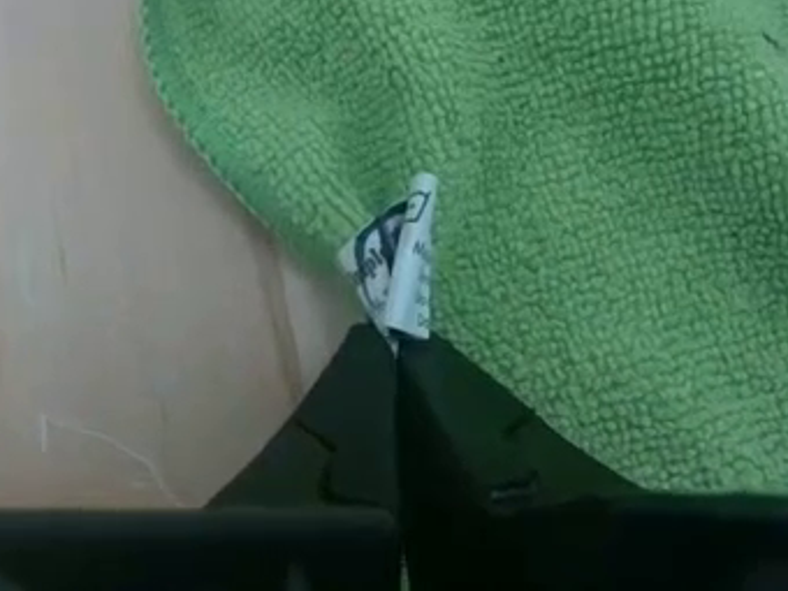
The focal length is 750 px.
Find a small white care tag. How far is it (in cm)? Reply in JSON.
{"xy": [385, 258], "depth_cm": 10.5}
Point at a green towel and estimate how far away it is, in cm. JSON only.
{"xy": [664, 15], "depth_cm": 10.5}
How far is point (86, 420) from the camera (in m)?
0.109
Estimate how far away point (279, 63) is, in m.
0.116
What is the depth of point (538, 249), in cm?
10.8
